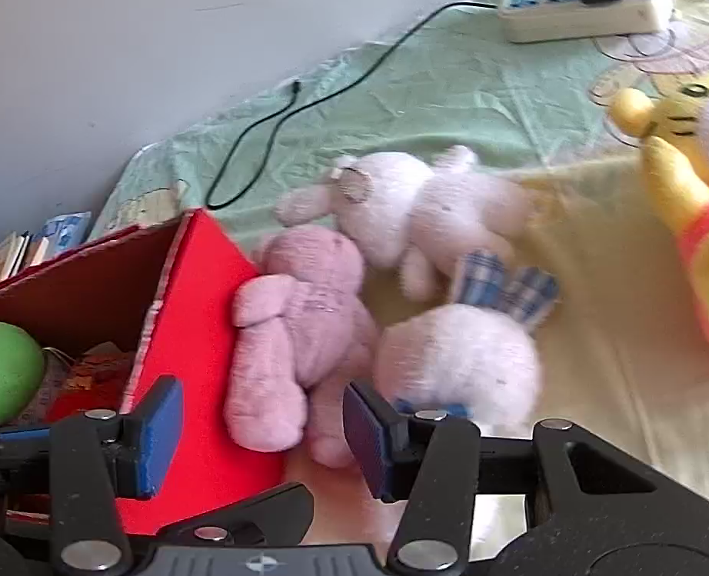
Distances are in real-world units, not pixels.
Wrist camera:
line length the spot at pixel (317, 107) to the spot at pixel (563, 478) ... 59 cm
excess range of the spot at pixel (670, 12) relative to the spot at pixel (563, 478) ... 34 cm
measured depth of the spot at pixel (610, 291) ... 31 cm
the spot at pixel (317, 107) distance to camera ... 62 cm
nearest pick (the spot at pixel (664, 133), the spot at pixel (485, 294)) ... the spot at pixel (664, 133)
